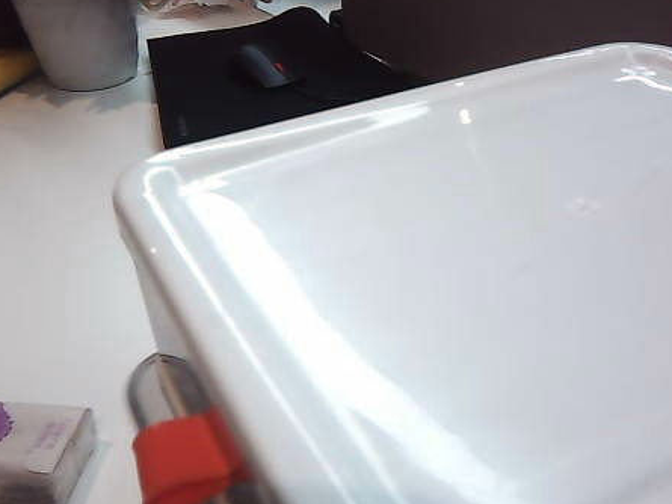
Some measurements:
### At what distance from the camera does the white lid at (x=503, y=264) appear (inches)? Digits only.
4.8

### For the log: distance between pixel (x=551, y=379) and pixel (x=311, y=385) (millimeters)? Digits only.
35

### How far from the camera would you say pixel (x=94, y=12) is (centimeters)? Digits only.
80.6

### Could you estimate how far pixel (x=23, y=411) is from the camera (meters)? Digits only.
0.379

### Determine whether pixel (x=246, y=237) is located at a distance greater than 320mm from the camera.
no

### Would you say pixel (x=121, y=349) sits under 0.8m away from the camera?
yes

